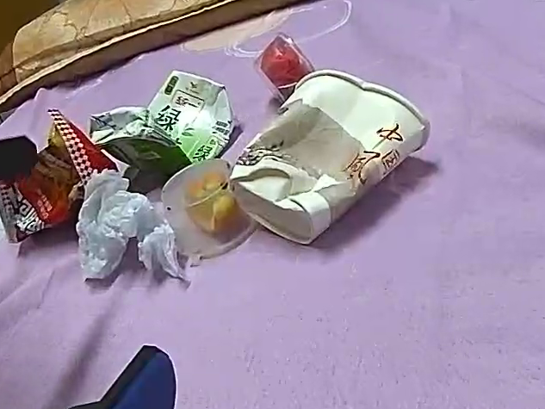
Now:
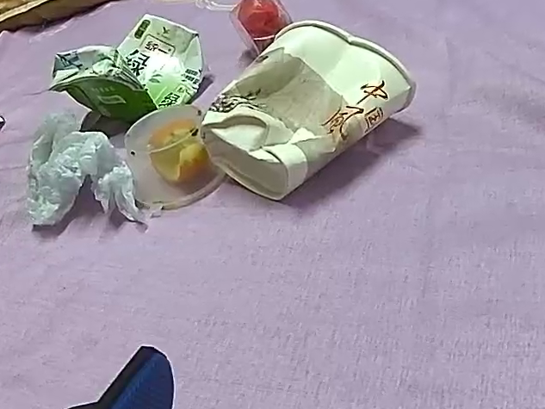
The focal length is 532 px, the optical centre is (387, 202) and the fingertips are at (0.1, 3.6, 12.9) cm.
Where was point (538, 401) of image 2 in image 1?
out of view
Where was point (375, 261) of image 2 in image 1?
[396, 294]
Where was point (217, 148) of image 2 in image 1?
[247, 199]
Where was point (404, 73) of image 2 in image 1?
[417, 114]
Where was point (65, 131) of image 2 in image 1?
[110, 189]
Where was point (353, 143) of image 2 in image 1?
[373, 185]
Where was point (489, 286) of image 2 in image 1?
[501, 313]
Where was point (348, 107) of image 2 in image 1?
[366, 152]
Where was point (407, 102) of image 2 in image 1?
[423, 141]
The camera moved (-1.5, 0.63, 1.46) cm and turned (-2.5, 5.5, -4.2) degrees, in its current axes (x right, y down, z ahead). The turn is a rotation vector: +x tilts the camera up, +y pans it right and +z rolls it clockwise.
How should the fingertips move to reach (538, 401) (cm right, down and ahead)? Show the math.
Same point in image 1: out of view, so can't triangulate
Estimated depth ≈ 15.1 cm
Right of the camera ≈ 4.6 cm
Down from the camera ≈ 6.1 cm
Offset = (right, down, depth) − fingertips = (4.6, 6.1, 15.1) − (0.1, 3.6, 12.9) = (4.5, 2.5, 2.2) cm
Between the fingers? no
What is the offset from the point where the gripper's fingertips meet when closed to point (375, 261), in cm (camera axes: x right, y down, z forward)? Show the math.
Same point in image 1: (396, 294)
Lens distortion: small
With the camera's turn undone = (396, 294) rotated by (2.5, -5.5, 4.2) degrees = (339, 269)
Parallax in x = 339 − 375 = -36 px
Pixels from centre = 339 − 387 = -48 px
Depth = (focal length × move right − pixels from centre × move ahead) / parallax = (532 × (-1.5) − (-48) × 1.46) / (-36) = (-798 − (-70.08)) / (-36) = -727.92 / (-36) = 20.2 cm
Right of the camera = (x − centre x) × depth / focal length = (375 − 387) × 20.2 / 532 = -0.5 cm
Down from the camera = (y − centre y) × depth / focal length = (261 − 202) × 20.2 / 532 = 2.2 cm
Offset = (right, down, depth) − fingertips = (-0.5, 2.2, 20.2) − (0.1, 3.6, 12.9) = (-0.6, -1.4, 7.3) cm
Between the fingers? no
